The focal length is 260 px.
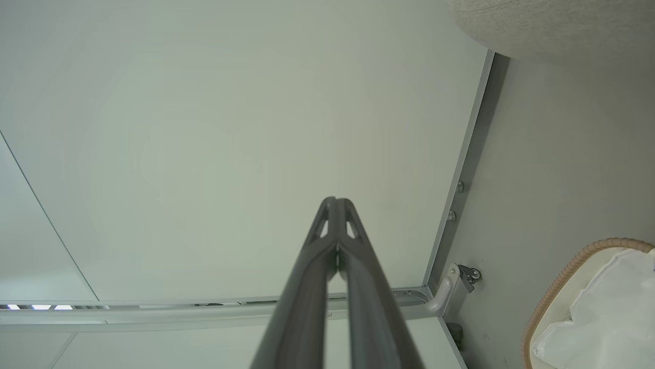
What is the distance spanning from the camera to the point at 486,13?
24.3cm

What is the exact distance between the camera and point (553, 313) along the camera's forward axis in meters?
0.365

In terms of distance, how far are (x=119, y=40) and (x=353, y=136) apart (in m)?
0.553

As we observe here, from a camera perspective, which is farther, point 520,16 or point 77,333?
point 77,333

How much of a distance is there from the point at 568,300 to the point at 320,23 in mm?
654

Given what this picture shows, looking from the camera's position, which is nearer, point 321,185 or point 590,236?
point 590,236

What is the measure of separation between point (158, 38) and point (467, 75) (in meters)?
0.697

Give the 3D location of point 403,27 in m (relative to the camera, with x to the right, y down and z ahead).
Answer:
(0.166, -0.343, 0.545)

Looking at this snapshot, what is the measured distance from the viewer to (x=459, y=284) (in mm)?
831

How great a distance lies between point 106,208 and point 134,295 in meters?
0.355

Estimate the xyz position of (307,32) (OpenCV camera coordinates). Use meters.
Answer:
(-0.042, -0.326, 0.539)

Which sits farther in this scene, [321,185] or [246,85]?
[321,185]

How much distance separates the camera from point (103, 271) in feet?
2.548

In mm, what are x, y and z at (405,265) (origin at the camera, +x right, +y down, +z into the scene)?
(271, 283, 884)

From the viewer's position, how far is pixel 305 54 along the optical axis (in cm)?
55.8

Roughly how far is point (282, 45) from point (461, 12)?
0.380m

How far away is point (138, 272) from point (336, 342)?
0.657 m

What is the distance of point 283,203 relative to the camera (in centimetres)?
72.5

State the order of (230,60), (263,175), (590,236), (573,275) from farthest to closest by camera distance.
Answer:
(263,175) → (230,60) → (590,236) → (573,275)

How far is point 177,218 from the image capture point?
27.94 inches

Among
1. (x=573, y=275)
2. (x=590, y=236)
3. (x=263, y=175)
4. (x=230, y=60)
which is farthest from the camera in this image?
(x=263, y=175)

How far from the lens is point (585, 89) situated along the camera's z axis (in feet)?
1.413

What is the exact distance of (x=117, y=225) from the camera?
70.3 cm
